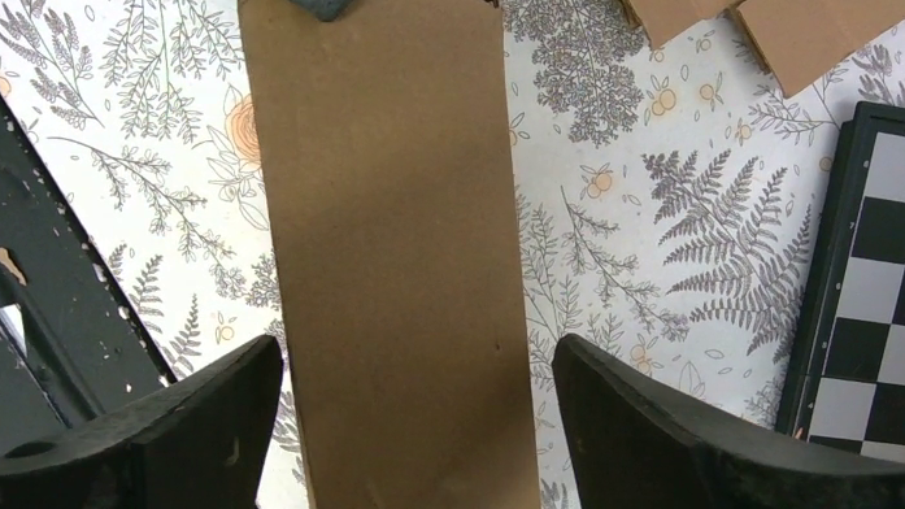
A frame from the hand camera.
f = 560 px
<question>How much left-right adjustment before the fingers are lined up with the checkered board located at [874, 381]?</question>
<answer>11 in to the right</answer>
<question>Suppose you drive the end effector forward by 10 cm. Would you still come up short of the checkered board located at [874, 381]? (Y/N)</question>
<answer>N</answer>
